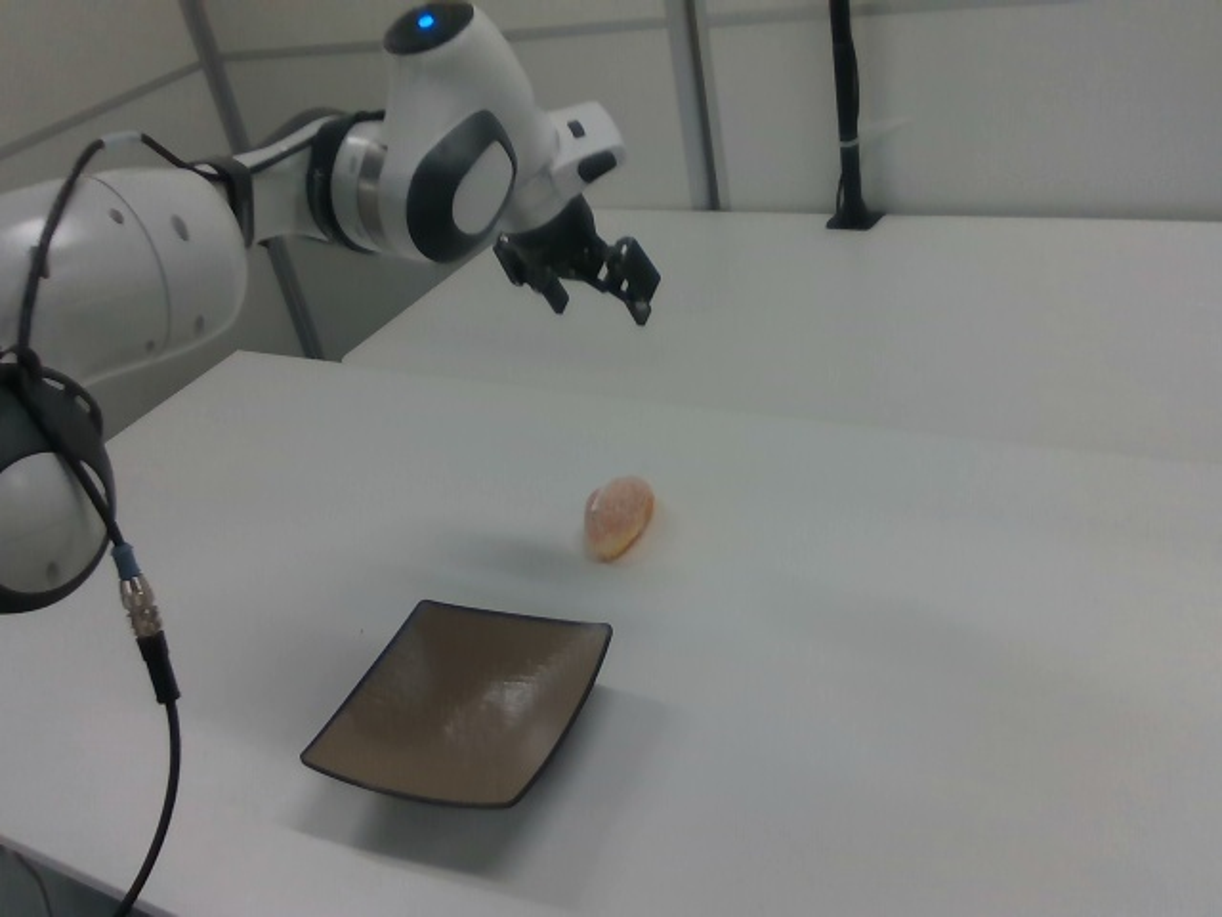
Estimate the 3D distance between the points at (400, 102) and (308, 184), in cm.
9.6
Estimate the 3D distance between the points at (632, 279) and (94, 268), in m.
0.497
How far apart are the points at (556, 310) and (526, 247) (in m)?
0.146
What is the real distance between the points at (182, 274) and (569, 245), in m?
0.403
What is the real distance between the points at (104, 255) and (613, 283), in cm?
50.1
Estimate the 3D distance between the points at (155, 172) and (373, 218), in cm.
19.2
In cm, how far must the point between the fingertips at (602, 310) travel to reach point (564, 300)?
4.4
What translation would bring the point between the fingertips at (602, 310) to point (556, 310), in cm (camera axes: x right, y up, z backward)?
-4.4, 0.2, -1.3
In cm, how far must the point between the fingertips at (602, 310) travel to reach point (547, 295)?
5.4
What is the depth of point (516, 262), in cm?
107.0
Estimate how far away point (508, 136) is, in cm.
86.4
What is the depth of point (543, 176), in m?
0.909
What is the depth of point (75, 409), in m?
0.575
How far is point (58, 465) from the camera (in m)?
0.546
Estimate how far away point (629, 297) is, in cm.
103.4
